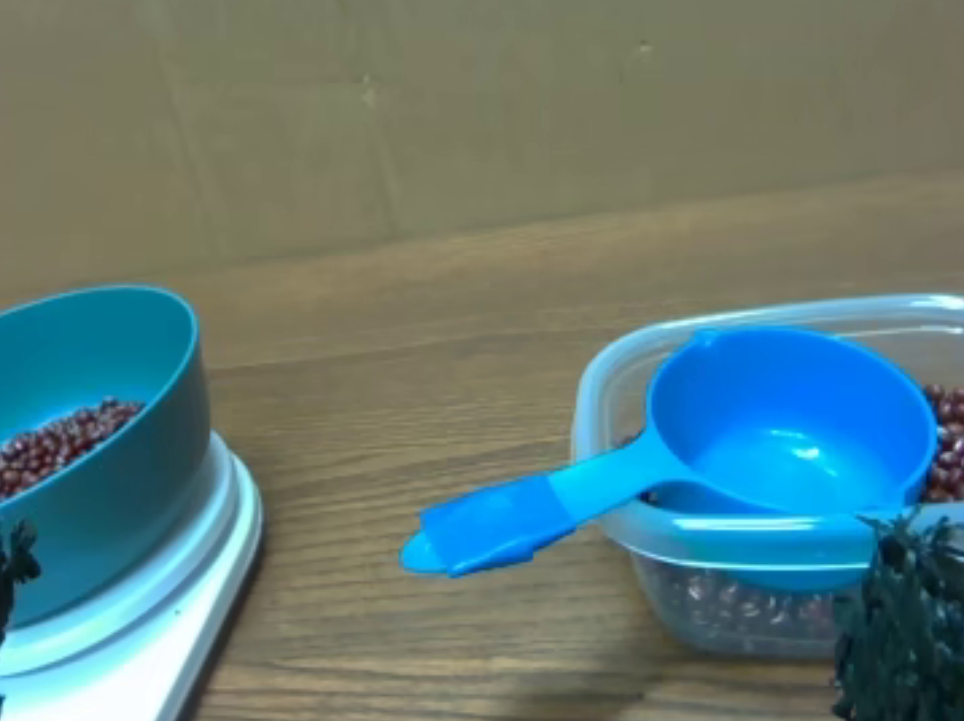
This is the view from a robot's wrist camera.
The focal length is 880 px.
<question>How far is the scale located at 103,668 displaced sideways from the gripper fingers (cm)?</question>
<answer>12.2 cm left</answer>
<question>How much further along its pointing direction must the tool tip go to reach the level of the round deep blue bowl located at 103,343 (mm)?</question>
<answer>approximately 293 mm</answer>
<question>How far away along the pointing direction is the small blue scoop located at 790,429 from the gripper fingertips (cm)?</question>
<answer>approximately 19.2 cm</answer>
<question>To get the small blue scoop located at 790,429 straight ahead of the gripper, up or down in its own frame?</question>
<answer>down</answer>
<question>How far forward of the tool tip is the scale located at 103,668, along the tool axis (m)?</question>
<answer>approximately 0.150 m</answer>
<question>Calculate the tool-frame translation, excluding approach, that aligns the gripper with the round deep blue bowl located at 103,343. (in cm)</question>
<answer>16.4 cm left, 13.9 cm down</answer>
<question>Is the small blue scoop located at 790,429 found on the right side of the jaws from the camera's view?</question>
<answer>yes</answer>
